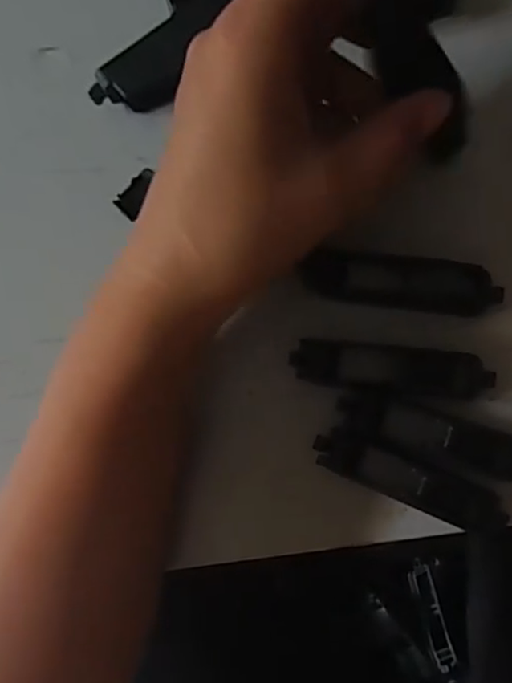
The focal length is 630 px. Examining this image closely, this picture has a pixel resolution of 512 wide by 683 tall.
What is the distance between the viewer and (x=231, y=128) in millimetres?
182

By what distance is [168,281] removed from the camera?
0.614 feet

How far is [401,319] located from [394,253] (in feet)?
0.08

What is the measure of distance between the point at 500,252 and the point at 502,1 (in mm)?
99

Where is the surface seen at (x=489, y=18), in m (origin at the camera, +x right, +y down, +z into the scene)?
(0.091, -0.125, 0.254)

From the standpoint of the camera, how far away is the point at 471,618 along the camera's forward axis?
0.38 m

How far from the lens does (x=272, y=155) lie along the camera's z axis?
18.3 centimetres

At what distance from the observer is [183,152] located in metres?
0.19

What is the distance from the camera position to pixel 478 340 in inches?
9.56

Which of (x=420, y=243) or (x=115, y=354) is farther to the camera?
(x=420, y=243)

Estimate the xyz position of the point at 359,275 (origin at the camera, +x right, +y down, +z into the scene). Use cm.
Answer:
(4.0, -2.5, 24.6)

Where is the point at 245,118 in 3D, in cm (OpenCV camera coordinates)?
(-0.3, -6.2, 18.2)

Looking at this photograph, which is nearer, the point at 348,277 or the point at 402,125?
the point at 402,125

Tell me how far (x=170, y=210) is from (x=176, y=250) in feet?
0.04

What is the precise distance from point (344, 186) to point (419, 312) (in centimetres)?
7.4

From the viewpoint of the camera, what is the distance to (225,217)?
0.18 metres

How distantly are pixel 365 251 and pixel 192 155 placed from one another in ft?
0.28

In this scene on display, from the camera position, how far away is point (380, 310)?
0.817 feet

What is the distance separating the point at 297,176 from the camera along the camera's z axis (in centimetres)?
18.8

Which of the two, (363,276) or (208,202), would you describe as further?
(363,276)
